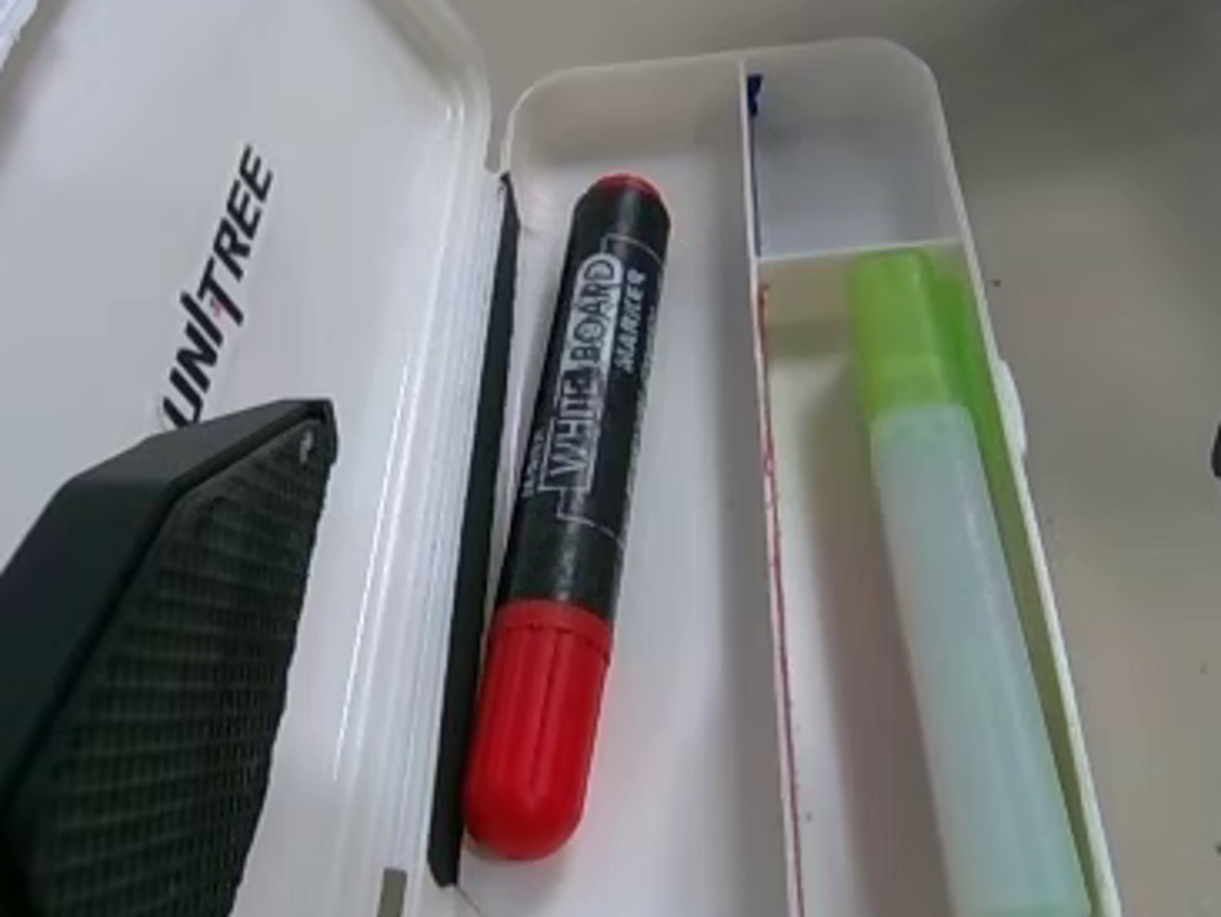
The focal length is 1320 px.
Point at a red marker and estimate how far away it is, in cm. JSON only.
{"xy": [548, 645], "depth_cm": 18.5}
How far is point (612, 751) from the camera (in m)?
0.188
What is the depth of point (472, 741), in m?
0.180
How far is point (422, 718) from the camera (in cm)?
18.1
